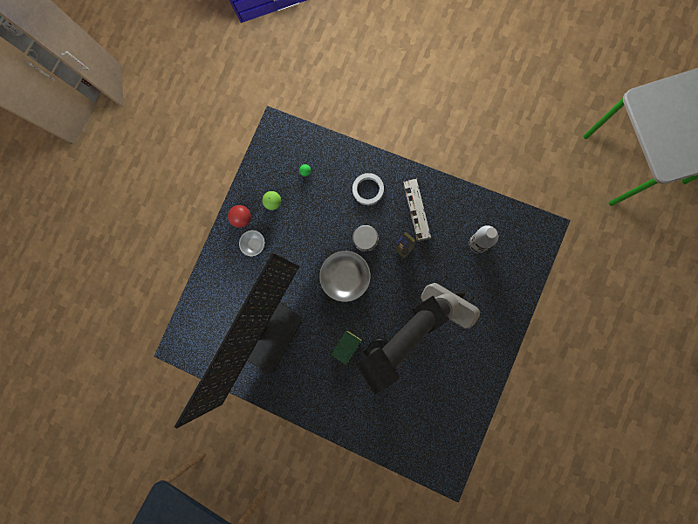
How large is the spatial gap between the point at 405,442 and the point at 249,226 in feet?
2.894

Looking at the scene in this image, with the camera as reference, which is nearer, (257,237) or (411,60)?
(257,237)

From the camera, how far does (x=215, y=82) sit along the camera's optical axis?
8.814 ft

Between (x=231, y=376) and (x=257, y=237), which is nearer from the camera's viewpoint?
(x=231, y=376)

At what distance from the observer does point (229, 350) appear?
123.0 cm

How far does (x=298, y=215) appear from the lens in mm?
1576

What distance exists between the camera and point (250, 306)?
1207mm

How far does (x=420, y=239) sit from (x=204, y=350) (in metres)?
0.818

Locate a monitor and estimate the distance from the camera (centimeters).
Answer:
(248, 338), 133.7 centimeters

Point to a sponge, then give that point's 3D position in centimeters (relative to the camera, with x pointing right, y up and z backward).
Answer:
(346, 348), at (-0.7, -27.7, -147.6)

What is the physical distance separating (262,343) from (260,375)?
4.12 inches

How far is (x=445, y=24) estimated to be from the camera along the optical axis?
2.585 metres

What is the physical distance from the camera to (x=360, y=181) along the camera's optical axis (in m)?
1.553

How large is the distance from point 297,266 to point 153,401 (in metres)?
1.582

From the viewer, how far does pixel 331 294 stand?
1.504 m

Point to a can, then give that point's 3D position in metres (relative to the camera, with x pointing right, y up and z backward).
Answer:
[366,237], at (0.056, 0.079, -1.508)

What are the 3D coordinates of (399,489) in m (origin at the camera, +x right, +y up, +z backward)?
(0.255, -1.156, -2.328)

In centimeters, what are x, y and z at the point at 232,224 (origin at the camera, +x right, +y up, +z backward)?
(-39.4, 12.5, -155.0)

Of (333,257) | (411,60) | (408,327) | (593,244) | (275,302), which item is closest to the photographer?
(408,327)

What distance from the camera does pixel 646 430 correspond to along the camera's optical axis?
2.243 metres
